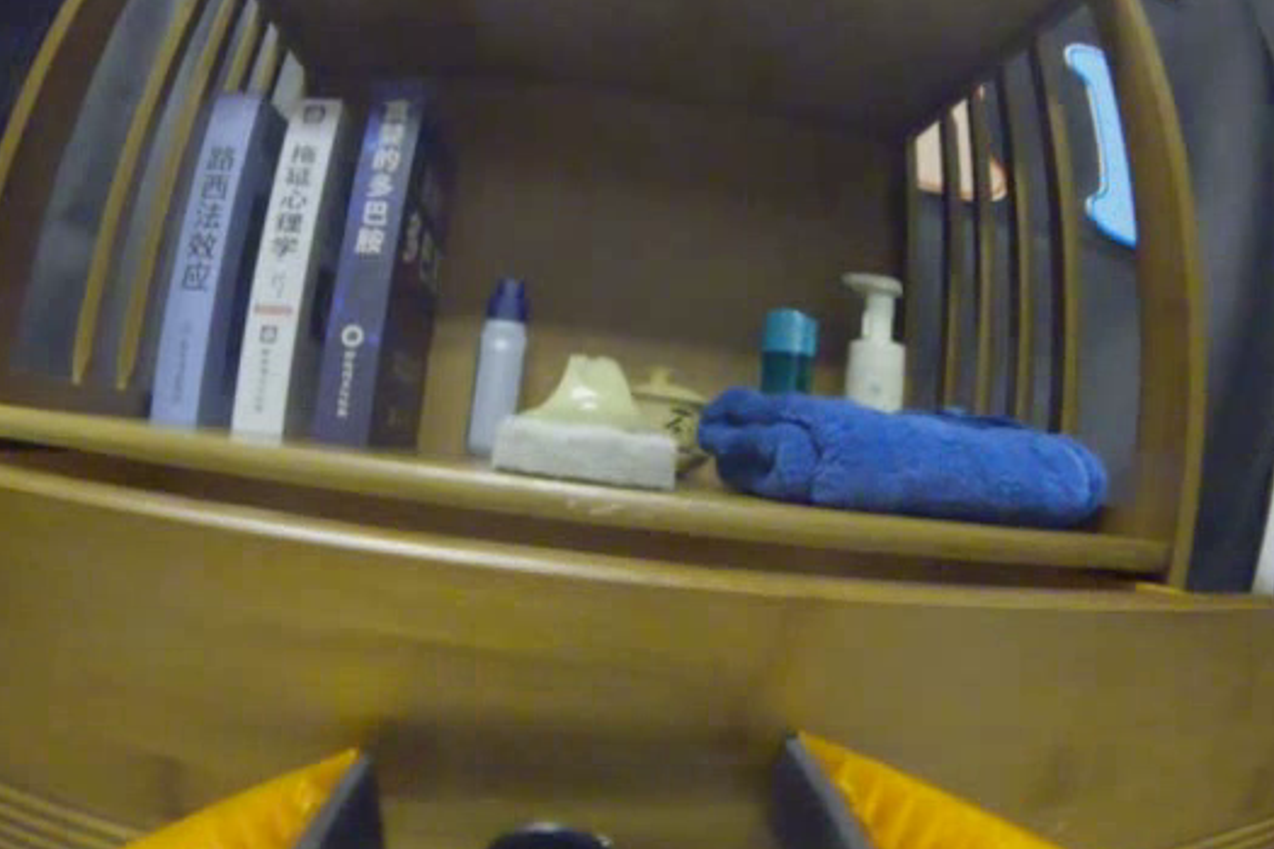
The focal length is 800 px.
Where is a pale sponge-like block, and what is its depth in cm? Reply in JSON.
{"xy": [547, 449], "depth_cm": 29.4}
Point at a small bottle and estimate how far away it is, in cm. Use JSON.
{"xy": [505, 333], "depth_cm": 52.6}
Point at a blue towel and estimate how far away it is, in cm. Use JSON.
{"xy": [806, 449], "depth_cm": 32.8}
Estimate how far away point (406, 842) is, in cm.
15.2
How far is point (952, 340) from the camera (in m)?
0.527
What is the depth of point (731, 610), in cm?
15.5
